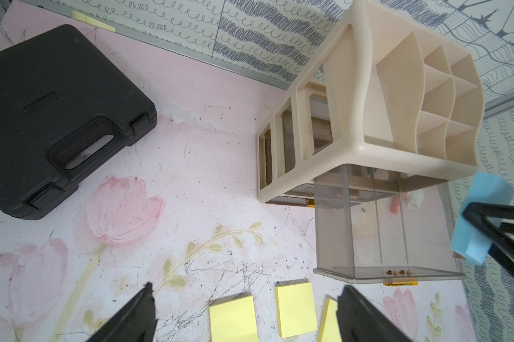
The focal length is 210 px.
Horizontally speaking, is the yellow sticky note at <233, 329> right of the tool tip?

no

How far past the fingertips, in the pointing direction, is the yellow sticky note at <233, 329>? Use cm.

13.9 centimeters

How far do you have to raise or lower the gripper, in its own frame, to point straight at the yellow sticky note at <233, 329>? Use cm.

26.9 centimeters down

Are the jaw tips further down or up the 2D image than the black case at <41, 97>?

down

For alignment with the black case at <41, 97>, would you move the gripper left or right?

left

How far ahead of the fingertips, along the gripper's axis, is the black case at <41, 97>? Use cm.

24.3 centimeters

